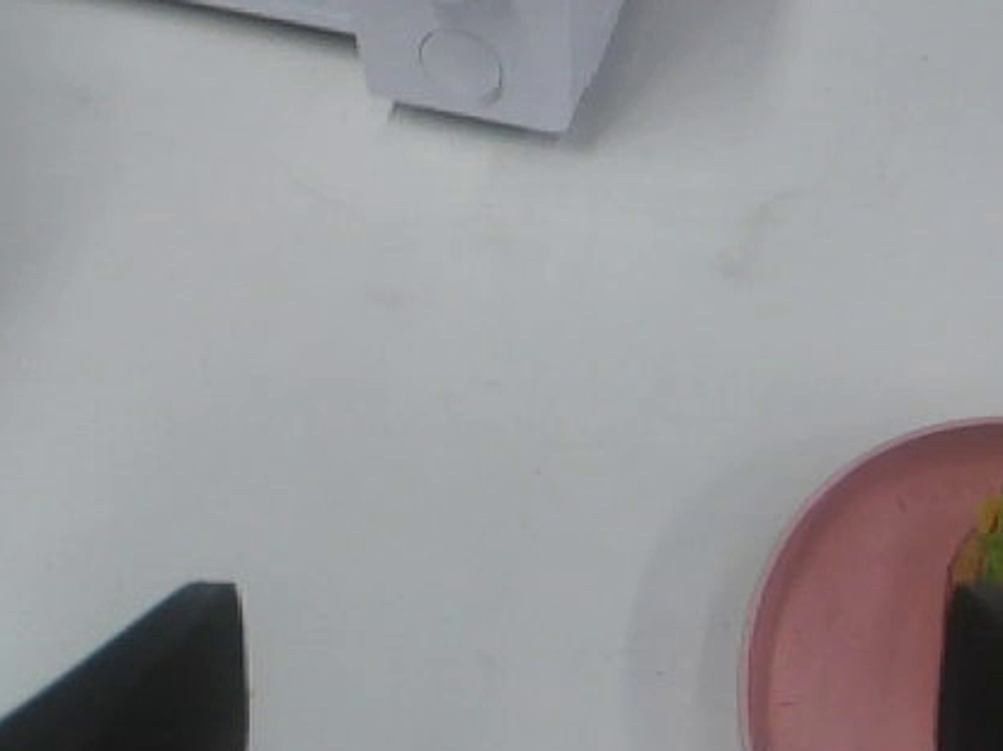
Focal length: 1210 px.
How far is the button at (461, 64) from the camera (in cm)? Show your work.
True span ≈ 3.5 cm
Opposite edges: (421, 44), (499, 83)
Span in pixels = sqrt((499 - 421)^2 + (83 - 44)^2) = 87 px
Distance from the camera = focal length * true span / span in pixels = 1210 * 3.5 / 87 = 48.7 cm
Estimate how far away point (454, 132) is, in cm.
54.2
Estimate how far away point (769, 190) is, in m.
0.53
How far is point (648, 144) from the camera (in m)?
0.54
